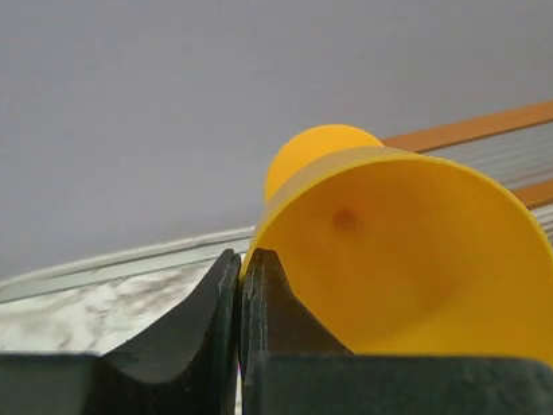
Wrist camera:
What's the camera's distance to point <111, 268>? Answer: 72.0 centimeters
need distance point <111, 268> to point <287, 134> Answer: 30.5 centimeters
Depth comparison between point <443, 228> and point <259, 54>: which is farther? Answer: Point <259, 54>
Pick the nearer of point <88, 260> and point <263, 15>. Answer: Point <263, 15>
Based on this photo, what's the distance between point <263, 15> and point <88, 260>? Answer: 41.7 centimeters
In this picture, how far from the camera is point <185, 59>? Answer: 52.4 centimeters
